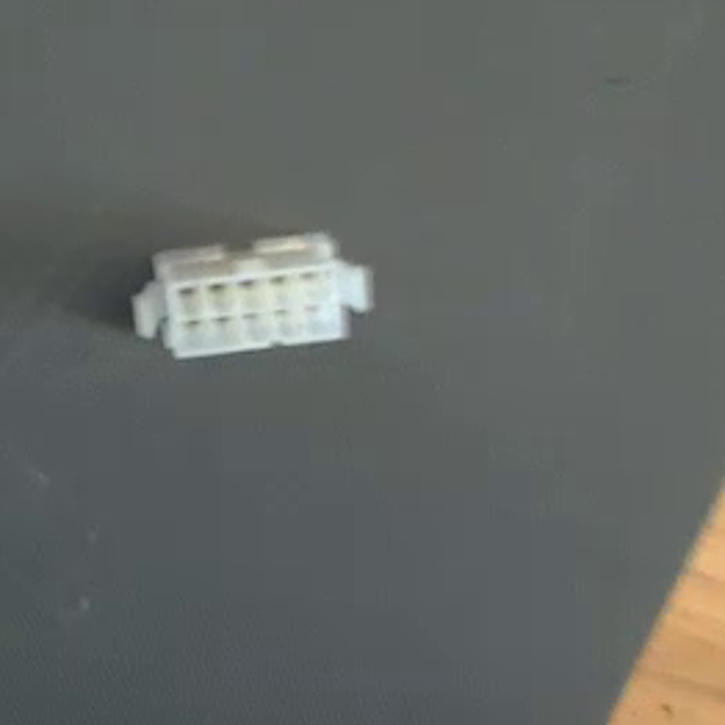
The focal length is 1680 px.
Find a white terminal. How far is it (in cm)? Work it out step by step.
Pixel: (250, 303)
Endpoints: (134, 310), (371, 281)
Apparent span = √((371 - 134)² + (310 - 281)²) = 239 px
Real span ≈ 3.2 cm
Distance from the camera = focal length · real span / apparent span = 1680 · 3.2 / 239 = 22.5 cm
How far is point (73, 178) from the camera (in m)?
0.23
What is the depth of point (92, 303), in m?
0.24
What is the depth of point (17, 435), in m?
0.24
